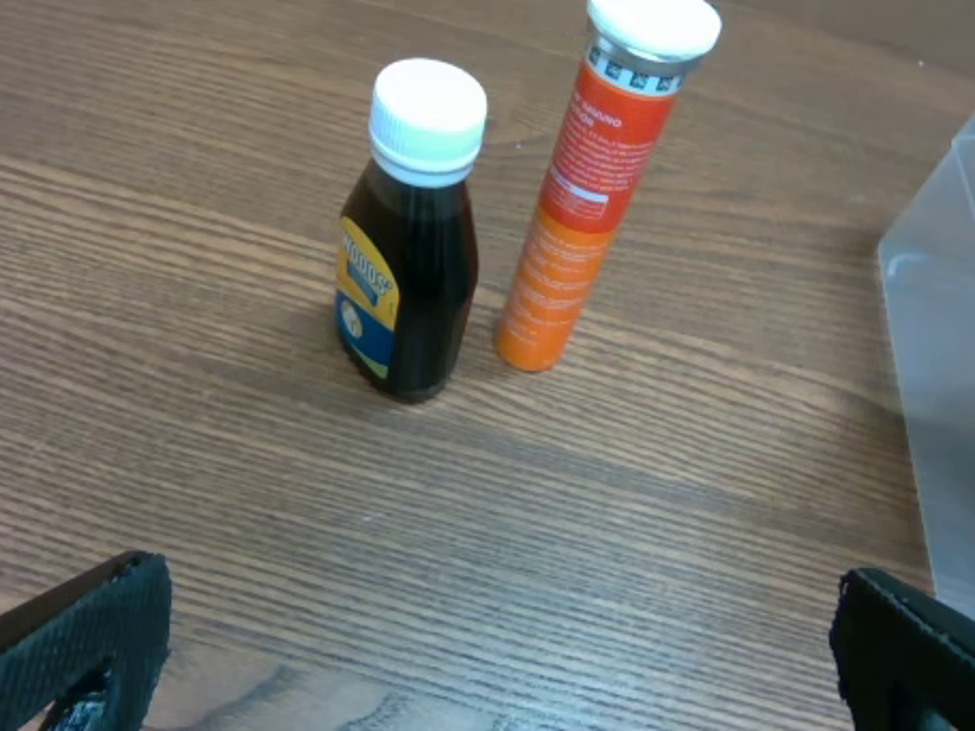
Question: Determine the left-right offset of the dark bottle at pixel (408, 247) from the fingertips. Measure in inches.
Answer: left: 1.0 inches

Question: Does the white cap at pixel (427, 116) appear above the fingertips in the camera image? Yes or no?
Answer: yes

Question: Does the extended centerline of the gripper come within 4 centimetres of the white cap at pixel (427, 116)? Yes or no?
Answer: no

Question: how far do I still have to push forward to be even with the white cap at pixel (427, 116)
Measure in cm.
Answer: about 10.9 centimetres

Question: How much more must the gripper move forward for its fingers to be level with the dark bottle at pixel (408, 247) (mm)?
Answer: about 120 millimetres

